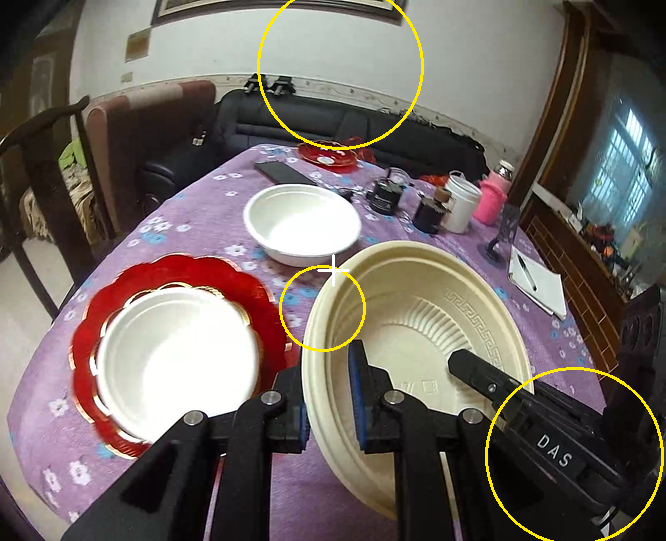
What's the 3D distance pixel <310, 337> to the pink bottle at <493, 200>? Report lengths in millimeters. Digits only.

670

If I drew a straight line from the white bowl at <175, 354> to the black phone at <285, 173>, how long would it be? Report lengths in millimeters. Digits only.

461

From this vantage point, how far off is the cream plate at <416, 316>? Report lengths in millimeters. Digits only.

164

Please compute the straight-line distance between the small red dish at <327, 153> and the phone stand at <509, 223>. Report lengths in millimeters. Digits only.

511

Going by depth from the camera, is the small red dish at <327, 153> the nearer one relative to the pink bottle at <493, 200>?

no

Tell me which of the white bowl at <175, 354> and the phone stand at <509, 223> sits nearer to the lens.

white bowl

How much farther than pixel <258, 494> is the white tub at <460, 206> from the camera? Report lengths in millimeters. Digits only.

429

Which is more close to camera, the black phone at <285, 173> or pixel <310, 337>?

pixel <310, 337>

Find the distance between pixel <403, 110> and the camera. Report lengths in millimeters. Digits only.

1374

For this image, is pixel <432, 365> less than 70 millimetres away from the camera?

no

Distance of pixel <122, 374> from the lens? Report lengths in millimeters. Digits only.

135

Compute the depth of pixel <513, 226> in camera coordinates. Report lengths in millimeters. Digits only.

439

